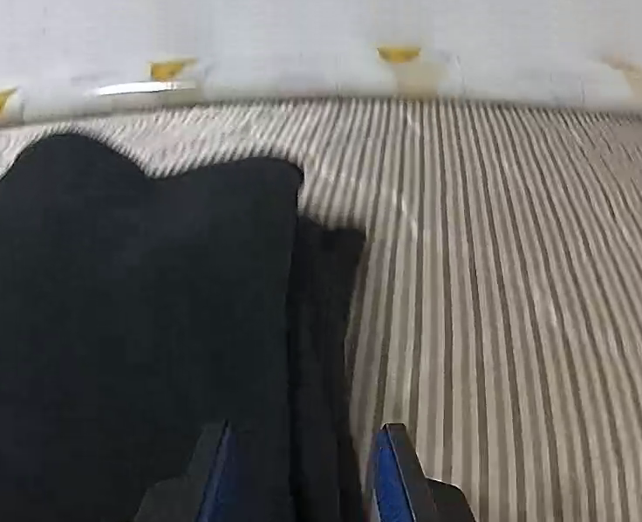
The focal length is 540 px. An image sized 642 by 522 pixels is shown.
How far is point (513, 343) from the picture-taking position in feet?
0.838

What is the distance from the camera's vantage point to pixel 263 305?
0.705 ft

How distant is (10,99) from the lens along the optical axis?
568 mm

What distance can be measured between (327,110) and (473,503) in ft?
1.291

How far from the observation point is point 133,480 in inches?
6.62

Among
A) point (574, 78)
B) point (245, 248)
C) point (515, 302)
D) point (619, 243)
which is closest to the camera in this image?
point (245, 248)

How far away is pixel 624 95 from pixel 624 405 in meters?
0.372

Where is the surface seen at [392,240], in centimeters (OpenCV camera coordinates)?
(4.4, -1.3, 33.1)

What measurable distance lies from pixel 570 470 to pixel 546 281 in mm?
123

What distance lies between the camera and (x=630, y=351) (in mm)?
242

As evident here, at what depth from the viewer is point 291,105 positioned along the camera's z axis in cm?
52.1

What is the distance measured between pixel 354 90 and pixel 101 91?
0.277 m

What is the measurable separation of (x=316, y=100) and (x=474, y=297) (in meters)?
0.310

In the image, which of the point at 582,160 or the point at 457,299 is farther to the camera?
the point at 582,160

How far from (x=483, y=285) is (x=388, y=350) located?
7.2cm

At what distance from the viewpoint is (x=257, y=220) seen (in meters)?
0.256

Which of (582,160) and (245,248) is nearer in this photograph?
(245,248)

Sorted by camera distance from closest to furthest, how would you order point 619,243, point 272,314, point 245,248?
point 272,314 < point 245,248 < point 619,243

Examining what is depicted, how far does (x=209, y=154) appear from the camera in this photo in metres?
0.447

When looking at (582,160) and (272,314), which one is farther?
(582,160)

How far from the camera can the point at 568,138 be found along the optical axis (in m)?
0.436

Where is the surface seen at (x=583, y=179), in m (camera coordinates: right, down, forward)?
(0.200, -0.065, 0.377)

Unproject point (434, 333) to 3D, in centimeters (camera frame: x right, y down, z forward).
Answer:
(5.7, 3.6, 26.6)
